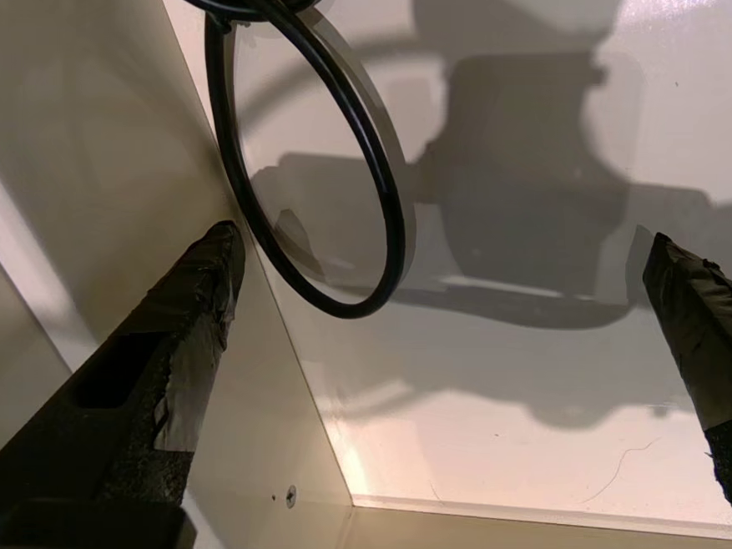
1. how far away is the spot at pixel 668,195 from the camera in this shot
5.1 in
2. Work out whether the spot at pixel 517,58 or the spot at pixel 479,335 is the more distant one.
the spot at pixel 479,335
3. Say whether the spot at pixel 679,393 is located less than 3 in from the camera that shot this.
no
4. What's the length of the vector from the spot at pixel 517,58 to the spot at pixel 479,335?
3.3 in
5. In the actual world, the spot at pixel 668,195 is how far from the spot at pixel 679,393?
2.7 in
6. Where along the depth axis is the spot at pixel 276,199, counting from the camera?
6.4 in
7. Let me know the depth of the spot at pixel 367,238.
6.3 in
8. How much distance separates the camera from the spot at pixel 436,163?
5.6 in
